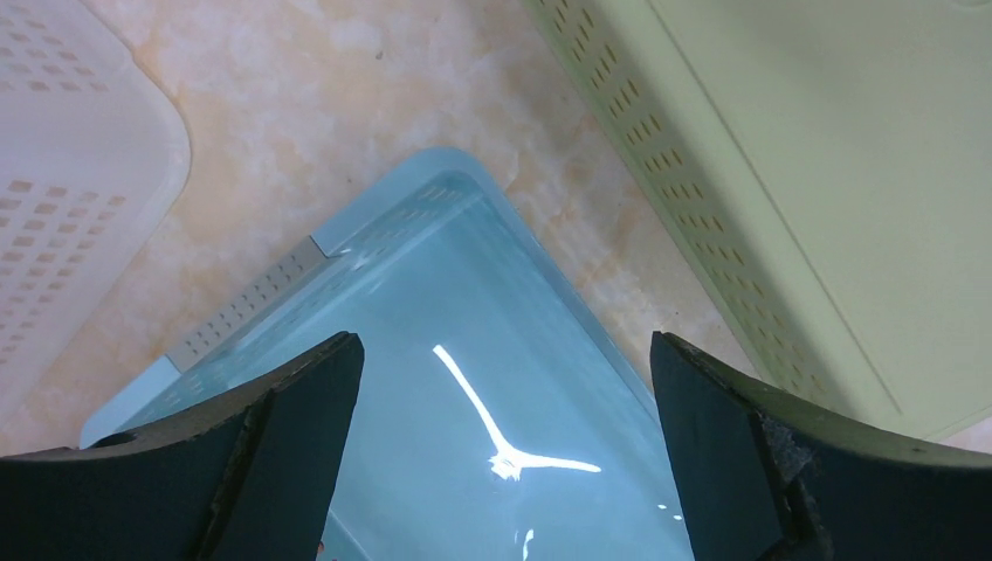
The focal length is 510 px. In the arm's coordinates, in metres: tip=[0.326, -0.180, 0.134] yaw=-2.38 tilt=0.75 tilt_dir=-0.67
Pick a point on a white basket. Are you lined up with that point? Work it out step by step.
White basket: at (94, 140)
Going straight down, the gripper lands at: (532, 290)
Error right in the picture ≈ -0.206 m
Error up in the picture ≈ 0.074 m
Picture right, in the arm's axes = (cos(yaw), sin(yaw)) = (cos(-2.38), sin(-2.38)) = (-0.724, -0.690)
Picture up, in the arm's axes = (-sin(yaw), cos(yaw)) = (0.690, -0.724)
Move = error right × picture right + error up × picture up = -0.206 × (-0.724, -0.690) + 0.074 × (0.690, -0.724) = (0.200, 0.089) m
Goal = tip + move = (0.326, -0.180) + (0.200, 0.089) = (0.526, -0.091) m
Distance to move = √(0.200² + 0.089²) = 0.219 m
Lined up (within 0.02 m)? 0.219 ≥ 0.02, so no
